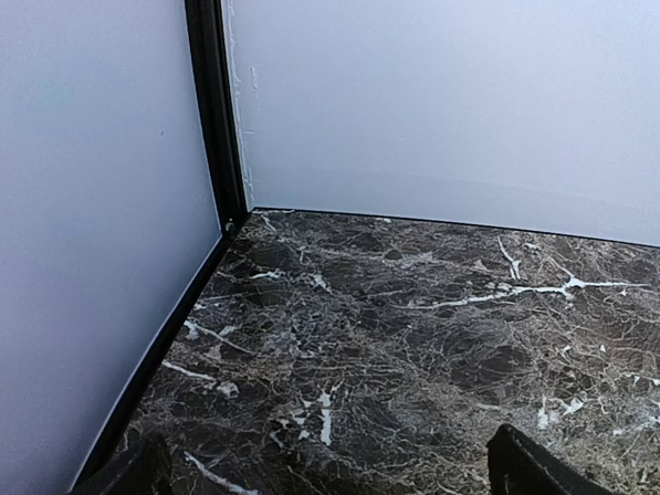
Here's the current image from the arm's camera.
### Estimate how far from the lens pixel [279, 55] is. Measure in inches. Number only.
14.6

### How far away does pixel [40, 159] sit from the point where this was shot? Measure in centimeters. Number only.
17.6

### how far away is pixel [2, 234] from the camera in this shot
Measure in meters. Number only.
0.153

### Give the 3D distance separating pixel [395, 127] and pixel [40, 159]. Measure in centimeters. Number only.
33.6

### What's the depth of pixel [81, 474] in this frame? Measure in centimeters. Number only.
18.7

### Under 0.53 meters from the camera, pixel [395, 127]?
yes

